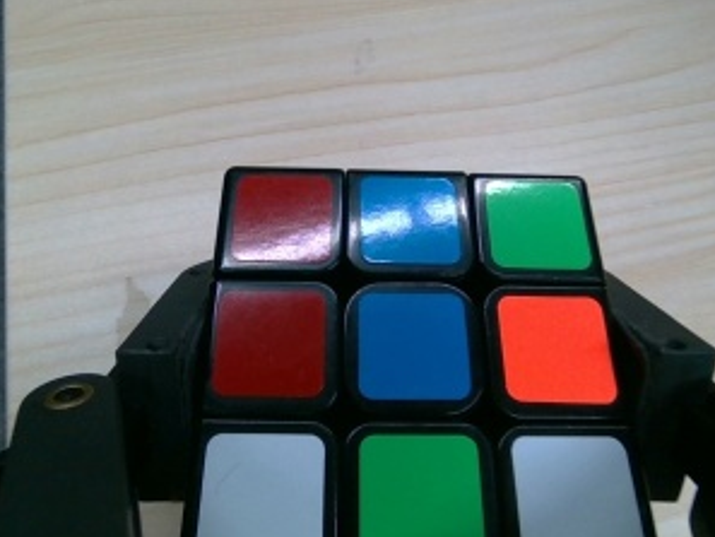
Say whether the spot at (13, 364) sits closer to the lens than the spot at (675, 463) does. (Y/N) N
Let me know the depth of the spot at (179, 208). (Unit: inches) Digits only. 5.7
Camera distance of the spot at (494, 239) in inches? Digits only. 3.2
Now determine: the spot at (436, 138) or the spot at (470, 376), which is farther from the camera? spot at (436, 138)
